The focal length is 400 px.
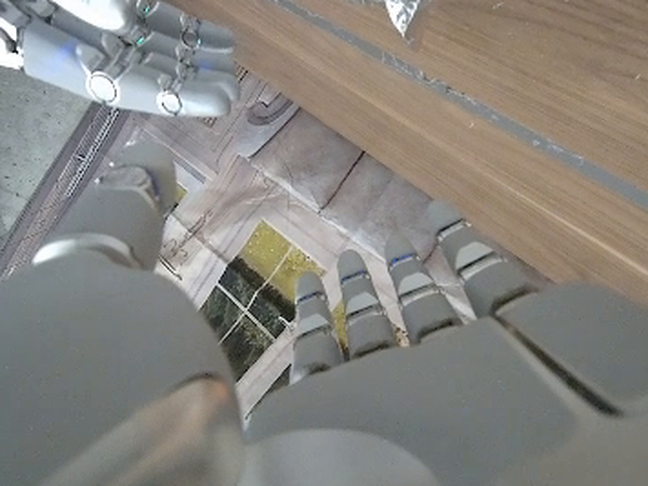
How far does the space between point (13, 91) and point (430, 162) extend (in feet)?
2.987

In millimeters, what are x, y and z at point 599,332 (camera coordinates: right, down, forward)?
(44, 13, 64)

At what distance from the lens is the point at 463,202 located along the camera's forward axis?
528 millimetres

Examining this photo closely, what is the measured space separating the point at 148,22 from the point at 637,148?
29.0 centimetres

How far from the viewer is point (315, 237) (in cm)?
64.0

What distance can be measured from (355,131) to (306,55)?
135 mm

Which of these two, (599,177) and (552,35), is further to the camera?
(599,177)

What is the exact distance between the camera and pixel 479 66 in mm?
292

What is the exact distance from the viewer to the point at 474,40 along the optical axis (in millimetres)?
274

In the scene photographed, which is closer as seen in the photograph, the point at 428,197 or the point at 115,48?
the point at 115,48

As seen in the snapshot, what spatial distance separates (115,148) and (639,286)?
3.002 ft

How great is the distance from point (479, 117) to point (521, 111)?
1.92 inches

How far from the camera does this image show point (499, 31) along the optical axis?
253 millimetres

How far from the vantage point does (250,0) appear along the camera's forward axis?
1.642 feet

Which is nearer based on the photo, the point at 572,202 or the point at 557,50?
the point at 557,50

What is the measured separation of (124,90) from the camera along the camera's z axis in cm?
20.2

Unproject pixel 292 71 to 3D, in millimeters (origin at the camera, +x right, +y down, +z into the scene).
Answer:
(-47, -230, 597)

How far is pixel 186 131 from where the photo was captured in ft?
2.664

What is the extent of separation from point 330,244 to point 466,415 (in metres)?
0.568

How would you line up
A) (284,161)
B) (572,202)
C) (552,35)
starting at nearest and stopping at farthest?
(552,35) < (572,202) < (284,161)

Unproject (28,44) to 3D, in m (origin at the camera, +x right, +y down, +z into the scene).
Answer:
(-0.136, -0.084, 0.187)

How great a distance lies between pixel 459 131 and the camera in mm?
387

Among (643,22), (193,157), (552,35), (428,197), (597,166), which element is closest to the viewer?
(643,22)
